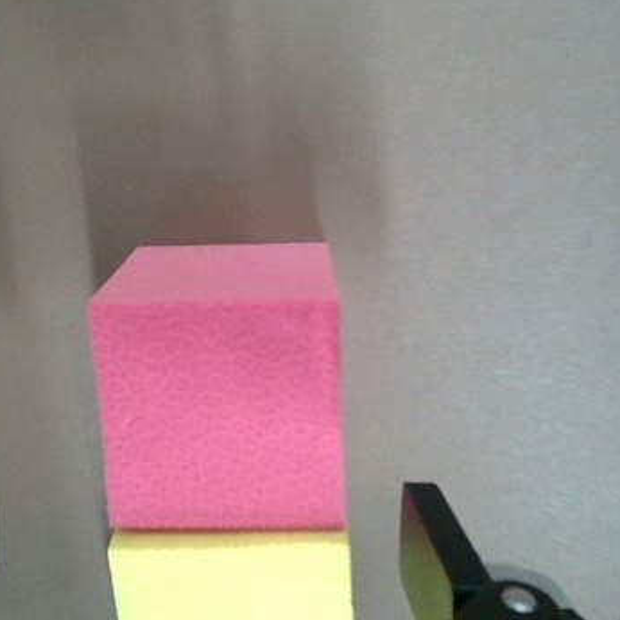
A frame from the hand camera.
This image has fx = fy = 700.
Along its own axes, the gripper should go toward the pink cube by 4 mm to the right and 44 mm up.
